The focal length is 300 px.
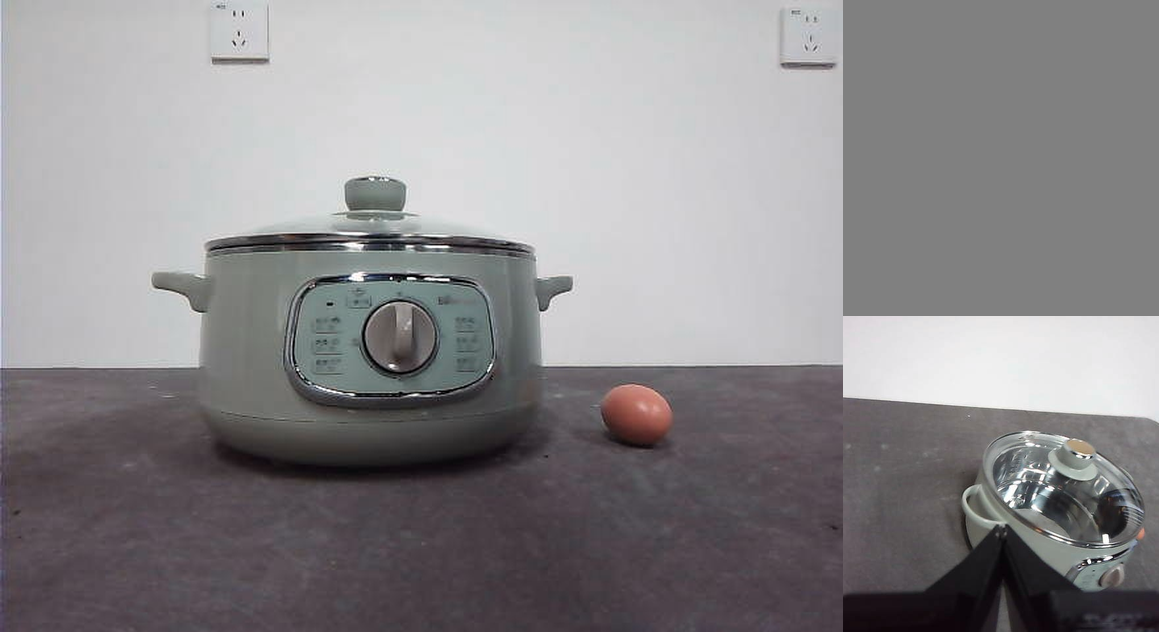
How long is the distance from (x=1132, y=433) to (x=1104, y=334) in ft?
1.062

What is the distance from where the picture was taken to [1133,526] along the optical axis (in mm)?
402

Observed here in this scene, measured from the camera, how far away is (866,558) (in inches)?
15.83

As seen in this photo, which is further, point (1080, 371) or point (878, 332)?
point (1080, 371)

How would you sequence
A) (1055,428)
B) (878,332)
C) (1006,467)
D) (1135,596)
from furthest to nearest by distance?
(1055,428) → (878,332) → (1006,467) → (1135,596)

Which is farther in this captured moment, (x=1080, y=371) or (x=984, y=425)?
(x=1080, y=371)

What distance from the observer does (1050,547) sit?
1.111 feet

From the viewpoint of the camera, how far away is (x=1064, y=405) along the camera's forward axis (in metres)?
0.944

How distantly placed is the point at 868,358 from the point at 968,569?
2.293ft

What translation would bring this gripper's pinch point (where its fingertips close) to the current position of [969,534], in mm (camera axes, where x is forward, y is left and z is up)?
(301, 46, -60)

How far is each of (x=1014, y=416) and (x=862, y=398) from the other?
394 mm

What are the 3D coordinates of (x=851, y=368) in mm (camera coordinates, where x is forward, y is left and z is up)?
(666, 330, 234)

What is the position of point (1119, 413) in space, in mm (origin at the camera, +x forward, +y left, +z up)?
(1048, -415, 211)

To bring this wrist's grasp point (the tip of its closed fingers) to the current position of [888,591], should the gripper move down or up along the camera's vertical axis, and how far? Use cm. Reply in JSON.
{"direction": "down", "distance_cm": 12.0}

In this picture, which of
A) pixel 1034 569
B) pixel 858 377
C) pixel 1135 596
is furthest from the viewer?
pixel 858 377

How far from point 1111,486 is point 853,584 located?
394 millimetres

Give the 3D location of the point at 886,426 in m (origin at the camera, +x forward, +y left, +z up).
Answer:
(0.651, 0.249, 0.104)

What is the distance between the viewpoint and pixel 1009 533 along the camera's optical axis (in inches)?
4.66

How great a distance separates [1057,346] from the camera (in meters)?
0.796

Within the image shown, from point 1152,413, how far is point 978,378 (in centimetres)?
68.8

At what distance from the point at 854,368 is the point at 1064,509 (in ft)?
1.795

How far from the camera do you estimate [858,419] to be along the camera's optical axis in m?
0.645

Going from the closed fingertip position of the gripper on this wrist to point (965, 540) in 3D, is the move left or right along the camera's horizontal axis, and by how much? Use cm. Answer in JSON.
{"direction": "left", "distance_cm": 5.5}

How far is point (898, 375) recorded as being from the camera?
2.331 ft

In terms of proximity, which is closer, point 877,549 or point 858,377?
point 877,549

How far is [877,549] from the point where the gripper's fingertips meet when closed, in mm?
340

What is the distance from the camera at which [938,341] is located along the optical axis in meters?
0.688
